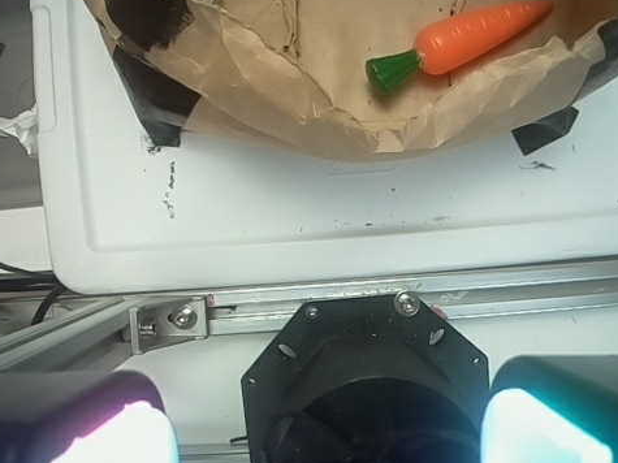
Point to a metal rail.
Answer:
[437, 299]

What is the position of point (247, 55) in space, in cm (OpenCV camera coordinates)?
(-2.5, -7.2, 17.5)

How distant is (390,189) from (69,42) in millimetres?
242

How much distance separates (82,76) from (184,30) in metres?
0.15

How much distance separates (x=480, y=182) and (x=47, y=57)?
1.007 feet

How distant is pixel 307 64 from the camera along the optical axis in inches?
11.22

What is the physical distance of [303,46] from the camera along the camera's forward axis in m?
0.29

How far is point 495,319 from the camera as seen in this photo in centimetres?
27.5

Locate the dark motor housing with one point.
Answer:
(364, 384)

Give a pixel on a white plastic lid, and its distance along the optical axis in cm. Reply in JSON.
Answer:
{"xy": [345, 221], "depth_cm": 28.1}

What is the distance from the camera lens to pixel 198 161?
0.28 m

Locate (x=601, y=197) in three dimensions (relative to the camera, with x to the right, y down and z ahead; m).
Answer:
(0.197, -0.024, 0.279)

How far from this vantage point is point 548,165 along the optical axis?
28.1 centimetres

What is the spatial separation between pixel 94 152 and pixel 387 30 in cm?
21.2

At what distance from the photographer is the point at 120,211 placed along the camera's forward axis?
0.28 meters

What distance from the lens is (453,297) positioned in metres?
0.28

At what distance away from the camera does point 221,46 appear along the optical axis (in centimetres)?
17.8
